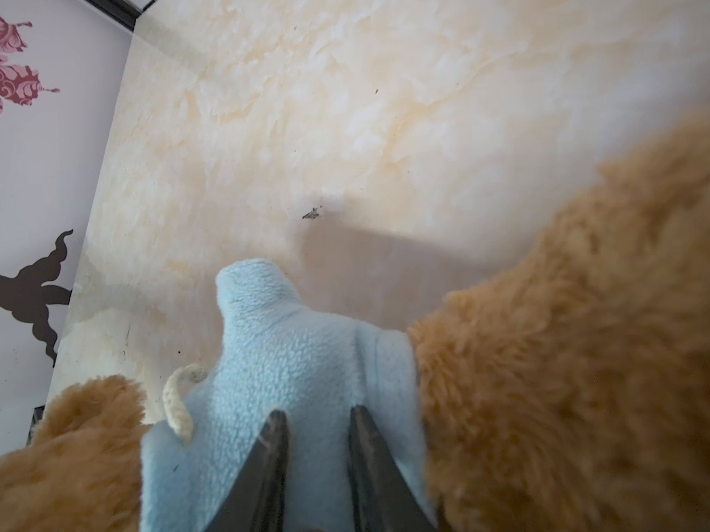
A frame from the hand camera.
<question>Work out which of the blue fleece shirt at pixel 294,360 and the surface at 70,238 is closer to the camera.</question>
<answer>The blue fleece shirt at pixel 294,360.</answer>
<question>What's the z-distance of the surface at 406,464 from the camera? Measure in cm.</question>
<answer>9.5 cm or so.</answer>
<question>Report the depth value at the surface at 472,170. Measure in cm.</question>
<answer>I'd estimate 14.2 cm.</answer>
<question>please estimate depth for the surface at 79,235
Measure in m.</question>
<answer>Roughly 0.520 m from the viewpoint.</answer>
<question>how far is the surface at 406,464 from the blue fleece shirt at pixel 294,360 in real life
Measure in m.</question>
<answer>roughly 0.044 m</answer>
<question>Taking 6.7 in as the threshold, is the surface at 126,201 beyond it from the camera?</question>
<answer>Yes</answer>
